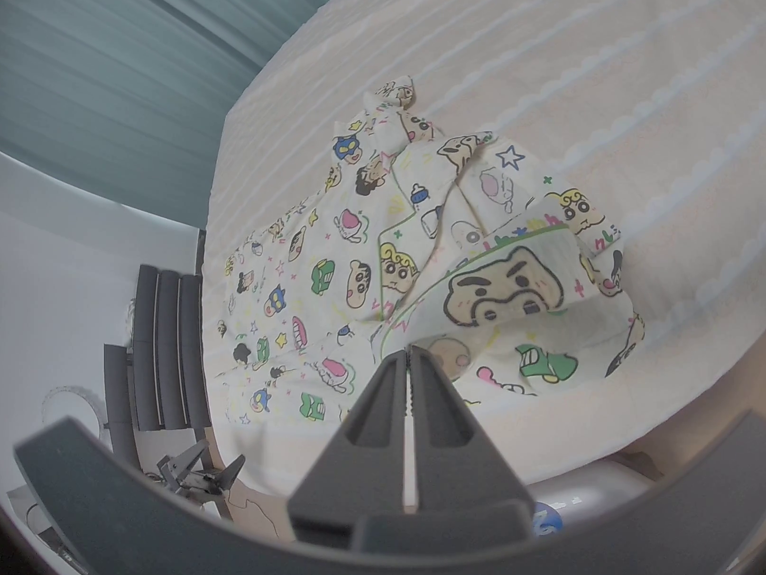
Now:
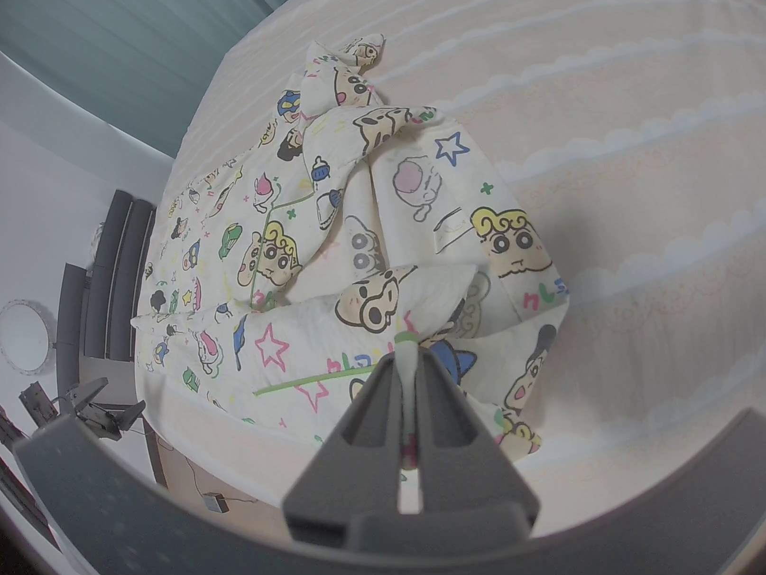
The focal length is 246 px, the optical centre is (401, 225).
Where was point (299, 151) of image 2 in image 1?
[376, 185]
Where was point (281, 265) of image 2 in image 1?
[402, 276]
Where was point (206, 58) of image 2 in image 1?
[205, 123]
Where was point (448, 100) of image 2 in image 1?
[492, 122]
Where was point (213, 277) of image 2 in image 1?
[314, 311]
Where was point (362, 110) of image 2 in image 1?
[435, 142]
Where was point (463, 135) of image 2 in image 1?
[516, 146]
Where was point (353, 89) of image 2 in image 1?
[419, 127]
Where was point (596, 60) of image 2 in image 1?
[589, 68]
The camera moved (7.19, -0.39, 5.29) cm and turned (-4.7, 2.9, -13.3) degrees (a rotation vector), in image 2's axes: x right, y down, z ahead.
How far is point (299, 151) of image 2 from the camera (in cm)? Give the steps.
Same point in image 1: (376, 185)
Lens distortion: too large to triangulate
Depth ~ 23.4 cm
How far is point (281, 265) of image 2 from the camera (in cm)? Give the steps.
Same point in image 1: (402, 276)
Lens distortion: too large to triangulate
Depth ~ 17.6 cm
